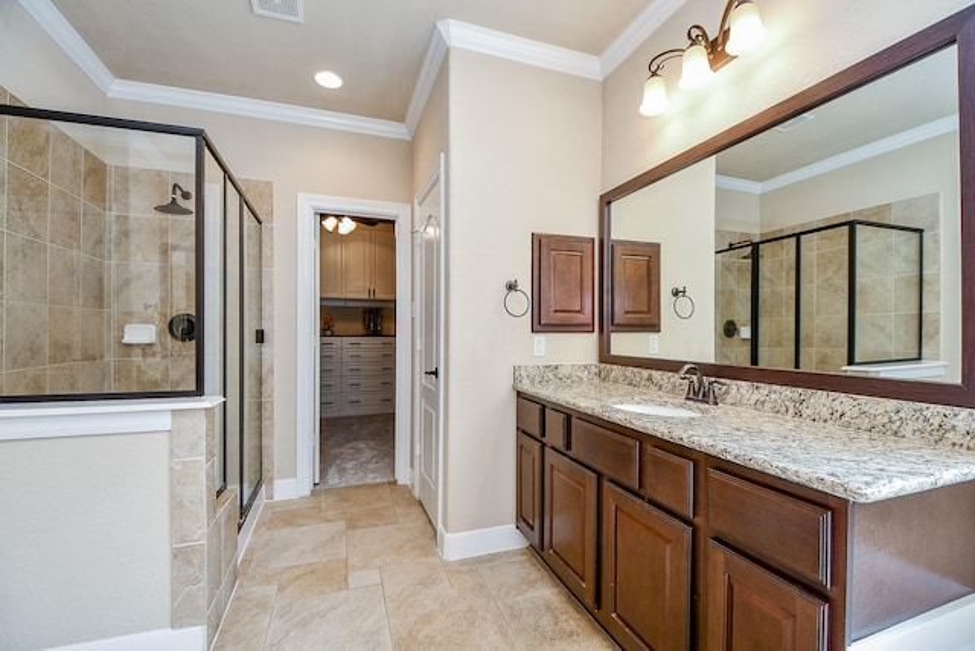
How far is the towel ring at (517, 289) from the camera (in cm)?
233.4
